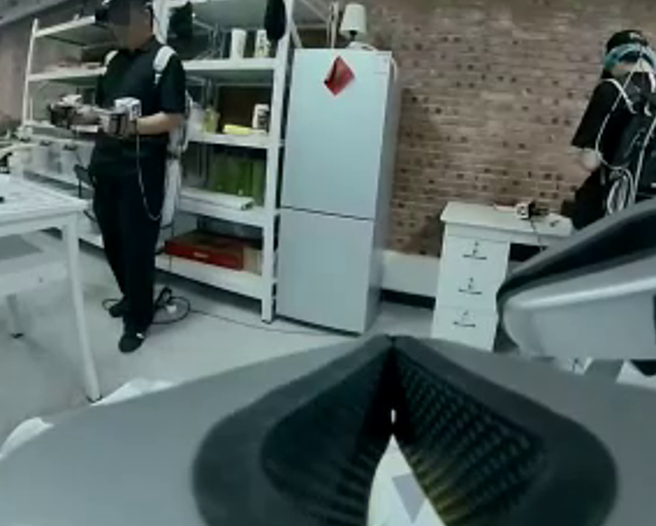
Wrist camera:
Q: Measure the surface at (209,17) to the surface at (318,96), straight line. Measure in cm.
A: 113.3 cm
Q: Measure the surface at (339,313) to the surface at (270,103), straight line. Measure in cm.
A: 149.1 cm
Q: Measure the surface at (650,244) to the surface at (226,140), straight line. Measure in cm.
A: 197.7 cm
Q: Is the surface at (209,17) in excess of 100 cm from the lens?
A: yes
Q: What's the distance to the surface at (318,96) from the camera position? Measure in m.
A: 1.576 m
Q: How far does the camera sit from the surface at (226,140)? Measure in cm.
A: 184.0 cm
